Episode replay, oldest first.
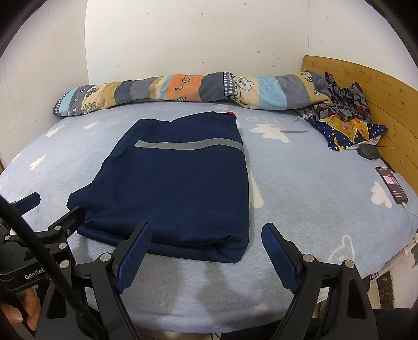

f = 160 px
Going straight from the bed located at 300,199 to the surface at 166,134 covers 30 centimeters.
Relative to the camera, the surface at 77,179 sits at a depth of 29 centimeters.
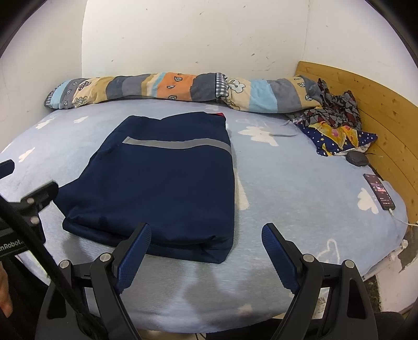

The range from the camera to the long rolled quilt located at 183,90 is 68 centimeters.
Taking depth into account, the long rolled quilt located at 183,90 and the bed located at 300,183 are 65 centimeters apart.
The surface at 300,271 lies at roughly 6 centimeters from the camera.
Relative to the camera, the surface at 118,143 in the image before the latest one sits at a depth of 29 centimeters.
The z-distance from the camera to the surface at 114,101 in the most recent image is 73 centimeters.
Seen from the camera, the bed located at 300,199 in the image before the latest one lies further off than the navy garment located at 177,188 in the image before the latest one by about 4 centimeters.
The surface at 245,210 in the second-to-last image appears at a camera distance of 20 centimeters.
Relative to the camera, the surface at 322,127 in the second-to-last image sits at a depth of 50 centimeters.
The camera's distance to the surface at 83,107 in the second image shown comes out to 68 centimeters.
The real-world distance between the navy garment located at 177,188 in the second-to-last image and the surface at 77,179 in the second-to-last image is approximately 27 centimeters.
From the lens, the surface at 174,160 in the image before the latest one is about 26 centimeters away.
